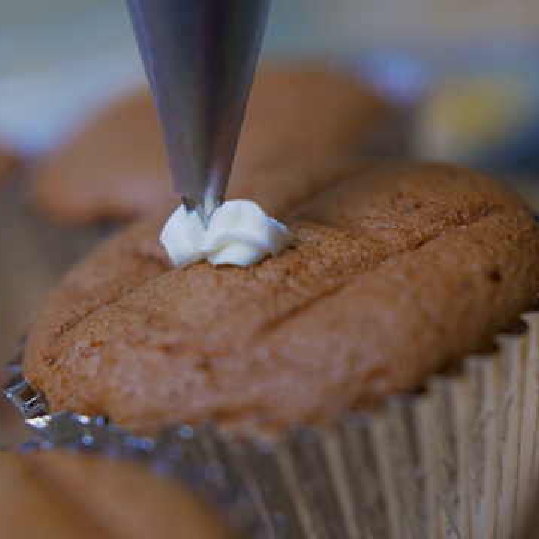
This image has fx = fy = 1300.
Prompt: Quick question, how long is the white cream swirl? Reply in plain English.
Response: The physical length of the white cream swirl comes to roughly 0.016 metres.

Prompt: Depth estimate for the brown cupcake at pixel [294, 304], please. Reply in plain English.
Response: The picture puts the brown cupcake at pixel [294, 304] at a depth of 0.158 metres.

